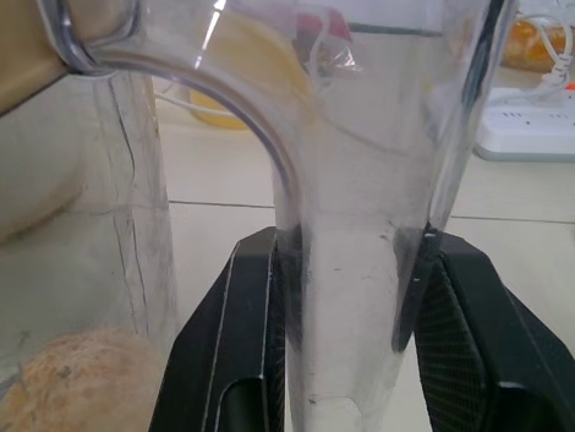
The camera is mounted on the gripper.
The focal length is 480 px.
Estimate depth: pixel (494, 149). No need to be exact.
39 centimetres
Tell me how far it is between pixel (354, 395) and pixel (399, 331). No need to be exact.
2 centimetres
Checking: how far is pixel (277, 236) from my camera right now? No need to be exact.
8 centimetres
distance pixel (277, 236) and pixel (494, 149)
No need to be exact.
35 centimetres
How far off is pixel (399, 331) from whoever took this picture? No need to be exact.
8 centimetres
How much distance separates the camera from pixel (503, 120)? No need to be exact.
40 centimetres
